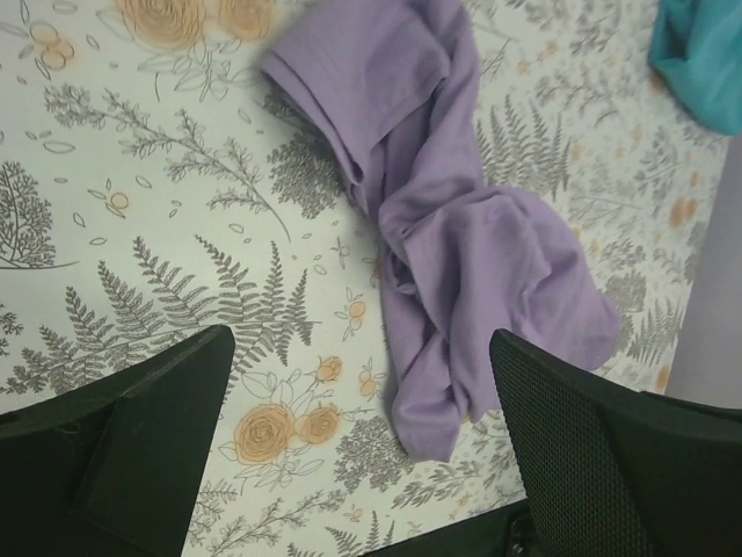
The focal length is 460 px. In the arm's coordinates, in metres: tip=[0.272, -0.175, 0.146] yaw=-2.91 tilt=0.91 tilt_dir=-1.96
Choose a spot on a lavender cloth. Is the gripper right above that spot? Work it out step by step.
Lavender cloth: pixel (480, 260)
Going straight down, the gripper lands at: (220, 281)
Gap right in the image ≈ 0.136 m
Gap up in the image ≈ 0.009 m
Image right, in the arm's axes = (cos(yaw), sin(yaw)) = (cos(-2.91), sin(-2.91)) = (-0.973, -0.230)
Image up, in the arm's axes = (-sin(yaw), cos(yaw)) = (0.230, -0.973)
Move = gap right × image right + gap up × image up = 0.136 × (-0.973, -0.230) + 0.009 × (0.230, -0.973) = (-0.130, -0.040) m
Target = tip + move = (0.272, -0.175) + (-0.130, -0.040) = (0.142, -0.215) m
Distance to move = √((-0.130)² + (-0.040)²) = 0.136 m
Lined up (within 0.02 m)? 0.136 ≥ 0.02, so no
